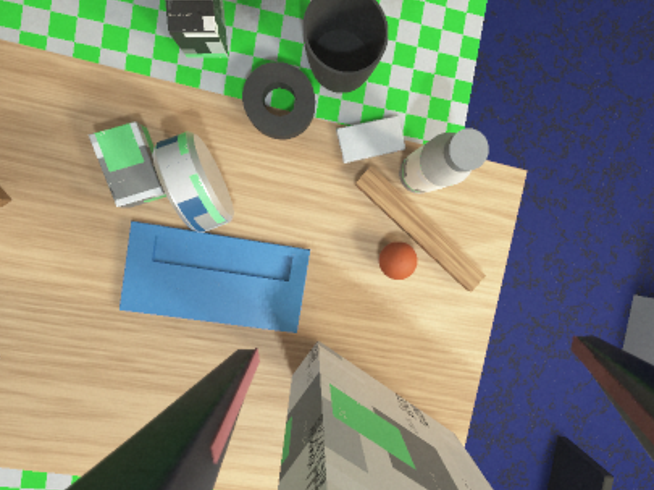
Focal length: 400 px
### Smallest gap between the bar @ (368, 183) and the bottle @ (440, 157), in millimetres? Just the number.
11

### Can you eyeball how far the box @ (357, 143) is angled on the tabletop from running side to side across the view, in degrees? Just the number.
14

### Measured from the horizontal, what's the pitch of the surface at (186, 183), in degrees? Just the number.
7

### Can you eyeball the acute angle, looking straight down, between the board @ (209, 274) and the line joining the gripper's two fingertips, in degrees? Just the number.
12

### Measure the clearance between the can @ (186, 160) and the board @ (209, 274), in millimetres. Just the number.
13

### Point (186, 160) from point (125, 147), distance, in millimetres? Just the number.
91

